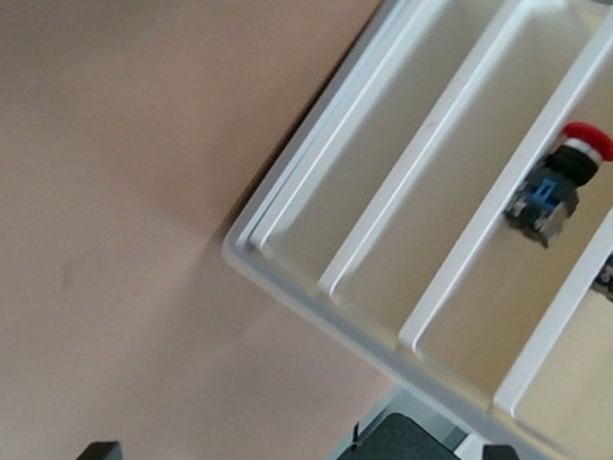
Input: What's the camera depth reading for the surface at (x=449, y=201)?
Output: ~39.2 centimeters
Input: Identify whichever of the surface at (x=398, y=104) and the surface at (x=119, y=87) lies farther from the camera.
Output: the surface at (x=398, y=104)
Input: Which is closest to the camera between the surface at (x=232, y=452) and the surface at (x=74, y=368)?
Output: the surface at (x=74, y=368)
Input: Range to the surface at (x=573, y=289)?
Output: ~31.9 centimeters
